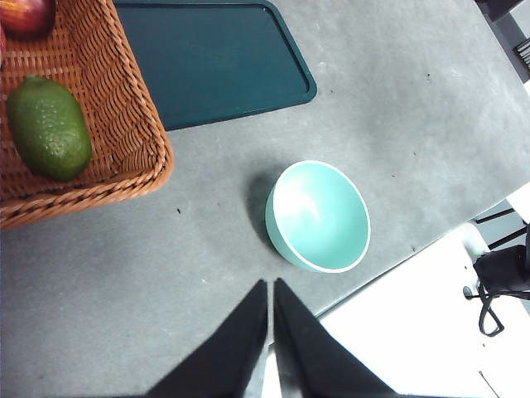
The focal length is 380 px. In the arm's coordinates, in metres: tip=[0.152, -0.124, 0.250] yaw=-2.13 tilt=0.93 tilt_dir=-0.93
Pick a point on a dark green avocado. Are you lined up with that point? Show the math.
Dark green avocado: at (49, 126)
Where the gripper would land, going straight down: (148, 355)
Offset right in the picture ≈ -0.104 m
Offset up in the picture ≈ 0.145 m
Picture right, in the arm's axes = (cos(yaw), sin(yaw)) = (cos(-2.13), sin(-2.13)) = (-0.531, -0.848)
Picture up, in the arm's axes = (-sin(yaw), cos(yaw)) = (0.848, -0.531)
Move = offset right · picture right + offset up · picture up = -0.104 · (-0.531, -0.848) + 0.145 · (0.848, -0.531) = (0.178, 0.011) m
Target = tip + move = (0.152, -0.124) + (0.178, 0.011) = (0.330, -0.113) m
Distance to move = √(0.178² + 0.011²) = 0.178 m
Lined up (within 0.02 m)? 0.178 ≥ 0.02, so no
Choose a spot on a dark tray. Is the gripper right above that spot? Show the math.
Dark tray: at (211, 54)
Where the gripper would land, going straight down: (148, 355)
Offset right in the picture ≈ 0.023 m
Offset up in the picture ≈ 0.339 m
Picture right, in the arm's axes = (cos(yaw), sin(yaw)) = (cos(-2.13), sin(-2.13)) = (-0.531, -0.848)
Picture up, in the arm's axes = (-sin(yaw), cos(yaw)) = (0.848, -0.531)
Move = offset right · picture right + offset up · picture up = 0.023 · (-0.531, -0.848) + 0.339 · (0.848, -0.531) = (0.275, -0.200) m
Target = tip + move = (0.152, -0.124) + (0.275, -0.200) = (0.427, -0.324) m
Distance to move = √(0.275² + (-0.200)²) = 0.340 m
Lined up (within 0.02 m)? 0.340 ≥ 0.02, so no
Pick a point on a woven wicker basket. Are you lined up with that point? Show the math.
Woven wicker basket: at (125, 124)
Where the gripper would land, going straight down: (148, 355)
Offset right in the picture ≈ -0.054 m
Offset up in the picture ≈ 0.183 m
Picture right, in the arm's axes = (cos(yaw), sin(yaw)) = (cos(-2.13), sin(-2.13)) = (-0.531, -0.848)
Picture up, in the arm's axes = (-sin(yaw), cos(yaw)) = (0.848, -0.531)
Move = offset right · picture right + offset up · picture up = -0.054 · (-0.531, -0.848) + 0.183 · (0.848, -0.531) = (0.184, -0.051) m
Target = tip + move = (0.152, -0.124) + (0.184, -0.051) = (0.336, -0.175) m
Distance to move = √(0.184² + (-0.051)²) = 0.191 m
Lined up (within 0.02 m)? 0.191 ≥ 0.02, so no
